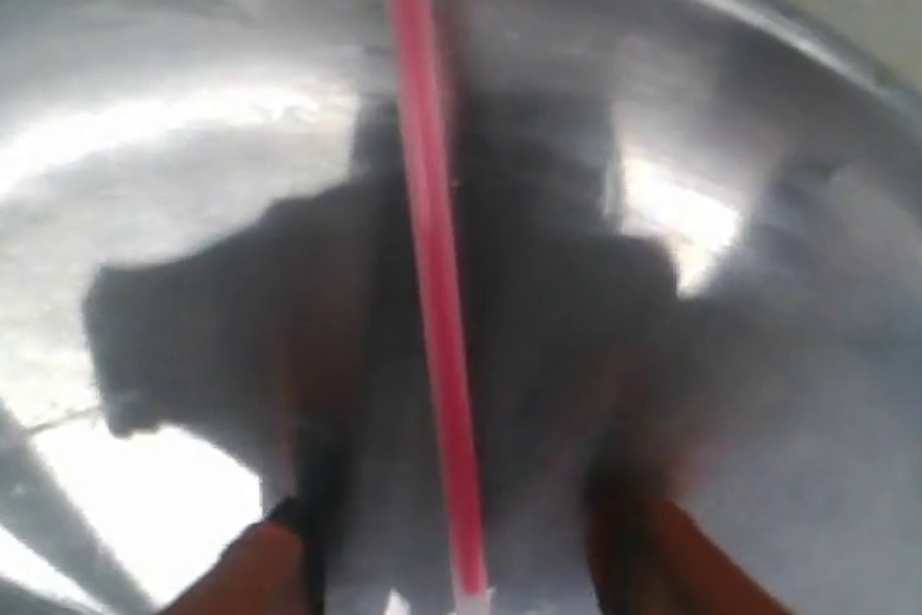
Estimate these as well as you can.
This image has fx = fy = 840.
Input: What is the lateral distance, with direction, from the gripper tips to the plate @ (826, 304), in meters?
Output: Something like 0.043 meters right.
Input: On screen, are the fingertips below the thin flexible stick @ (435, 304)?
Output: Yes.
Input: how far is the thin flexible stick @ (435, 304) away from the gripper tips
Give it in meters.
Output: 0.040 meters in a straight line.
